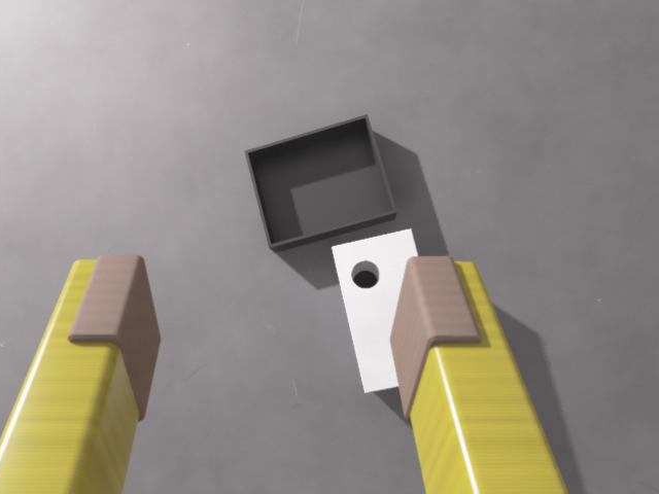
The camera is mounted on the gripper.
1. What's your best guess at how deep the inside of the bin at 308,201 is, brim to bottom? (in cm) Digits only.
2
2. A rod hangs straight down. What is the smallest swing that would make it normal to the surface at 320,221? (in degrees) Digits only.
0
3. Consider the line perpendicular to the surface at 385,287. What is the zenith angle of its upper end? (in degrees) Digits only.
0
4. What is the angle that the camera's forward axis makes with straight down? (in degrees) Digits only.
9
